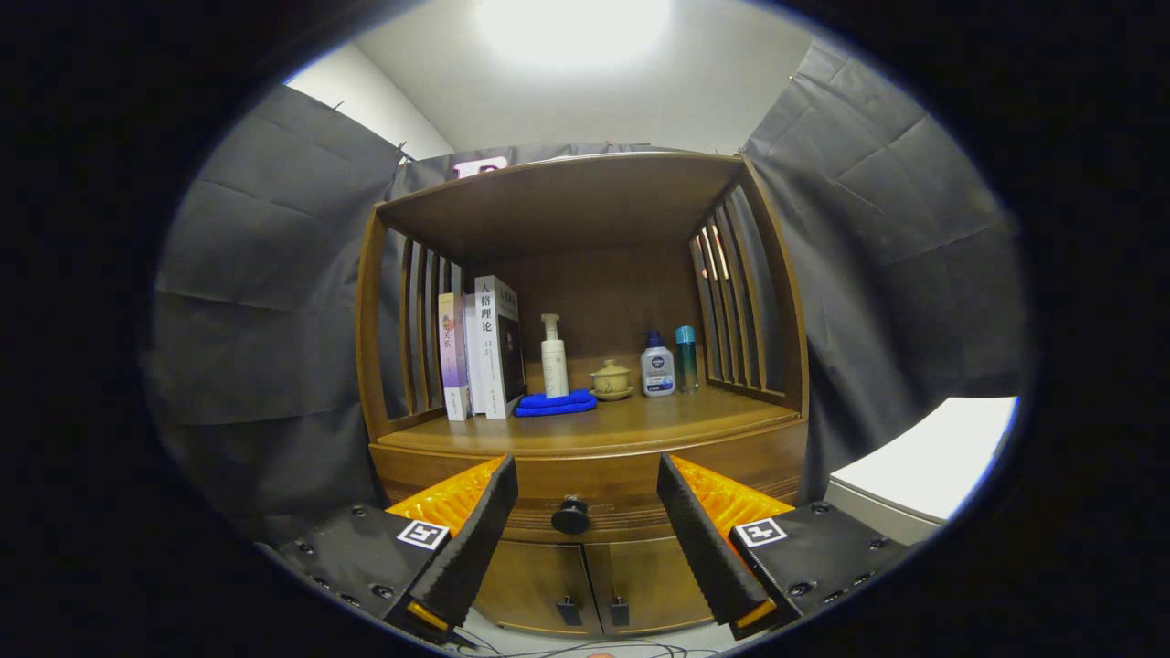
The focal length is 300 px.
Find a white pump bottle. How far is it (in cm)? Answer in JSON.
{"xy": [554, 364], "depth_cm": 54.3}
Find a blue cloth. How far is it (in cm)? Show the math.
Position in the image: (537, 405)
Opposite edges: (517, 407), (596, 399)
Size in pixels = sqrt((596 - 517)^2 + (407 - 399)^2) = 79 px
True size ≈ 13.0 cm
Depth = focal length * true size / size in pixels = 300 * 13.0 / 79 = 49.4 cm
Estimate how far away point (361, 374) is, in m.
0.296
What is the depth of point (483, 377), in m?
0.467
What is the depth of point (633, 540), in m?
0.258
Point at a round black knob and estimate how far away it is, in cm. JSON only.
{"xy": [570, 517], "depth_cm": 22.8}
